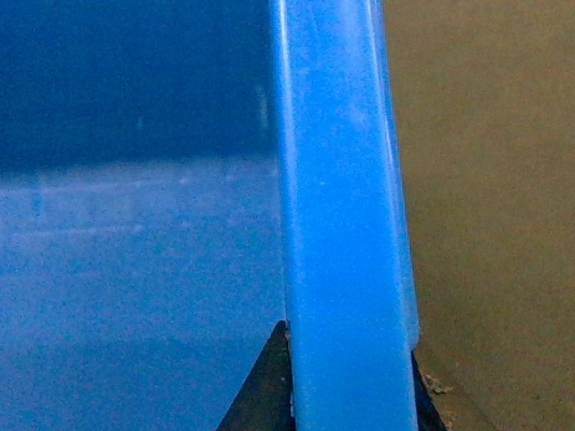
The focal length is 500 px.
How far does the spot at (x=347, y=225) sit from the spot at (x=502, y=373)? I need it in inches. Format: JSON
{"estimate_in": 12.0}

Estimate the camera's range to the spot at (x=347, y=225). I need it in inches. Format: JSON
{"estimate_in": 2.7}

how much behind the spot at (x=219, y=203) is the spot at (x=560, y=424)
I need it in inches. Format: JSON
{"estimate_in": 3.0}

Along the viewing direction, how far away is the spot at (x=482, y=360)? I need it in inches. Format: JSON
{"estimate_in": 12.9}

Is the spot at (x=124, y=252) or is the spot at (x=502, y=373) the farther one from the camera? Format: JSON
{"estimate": "spot at (x=502, y=373)"}

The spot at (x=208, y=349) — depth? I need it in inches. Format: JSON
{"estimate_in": 8.3}

